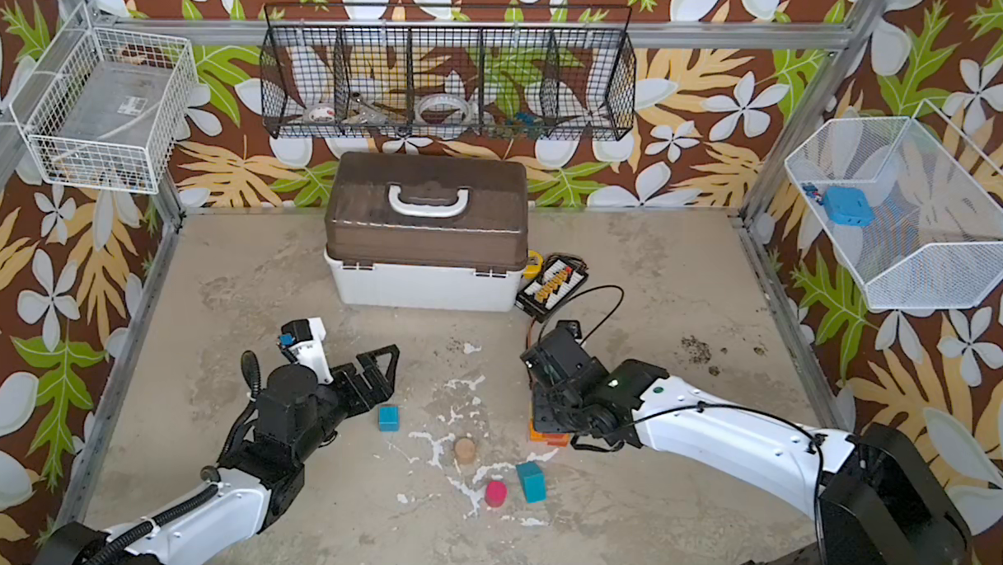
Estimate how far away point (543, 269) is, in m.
1.109
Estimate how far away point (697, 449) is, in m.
0.556
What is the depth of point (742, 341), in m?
1.043
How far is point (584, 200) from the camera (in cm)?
125.5
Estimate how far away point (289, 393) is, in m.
0.660
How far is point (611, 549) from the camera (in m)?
0.831
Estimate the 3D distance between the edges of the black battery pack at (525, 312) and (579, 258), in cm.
15.0
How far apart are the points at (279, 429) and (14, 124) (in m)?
0.501
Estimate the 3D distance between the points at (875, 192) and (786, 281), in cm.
29.8
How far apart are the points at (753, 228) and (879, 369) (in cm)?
43.6
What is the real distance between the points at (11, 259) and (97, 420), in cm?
33.0
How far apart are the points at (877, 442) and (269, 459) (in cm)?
57.7
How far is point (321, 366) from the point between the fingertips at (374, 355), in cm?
10.7
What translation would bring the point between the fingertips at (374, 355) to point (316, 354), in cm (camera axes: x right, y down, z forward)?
-6.8, -1.4, -8.3
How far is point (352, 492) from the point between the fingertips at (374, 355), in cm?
20.3
